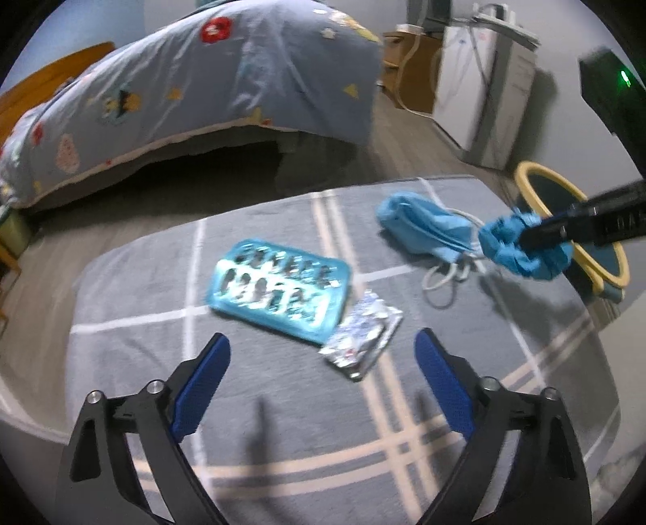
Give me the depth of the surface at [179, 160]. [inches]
30.9 inches
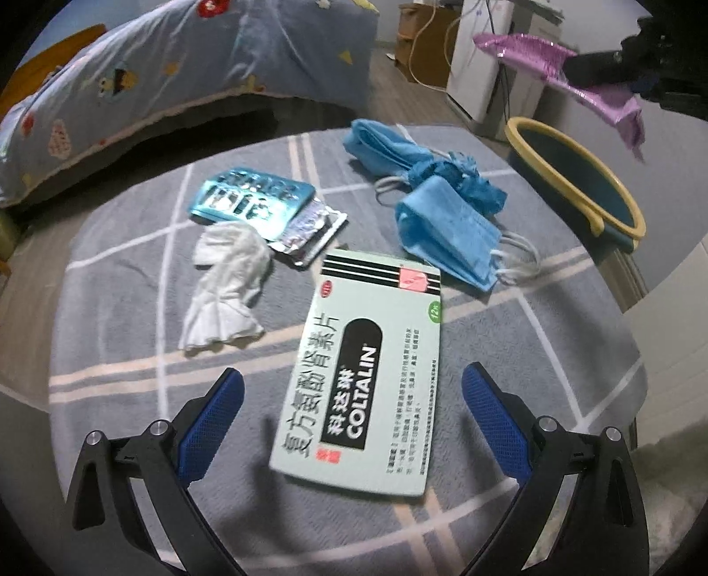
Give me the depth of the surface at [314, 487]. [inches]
4.3 inches
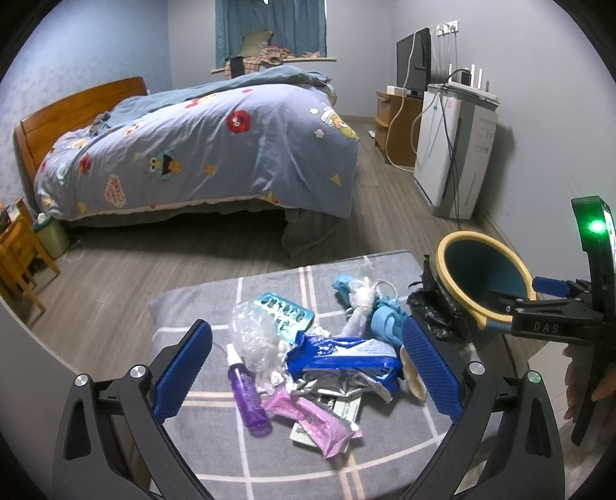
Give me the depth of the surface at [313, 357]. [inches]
10.5 inches
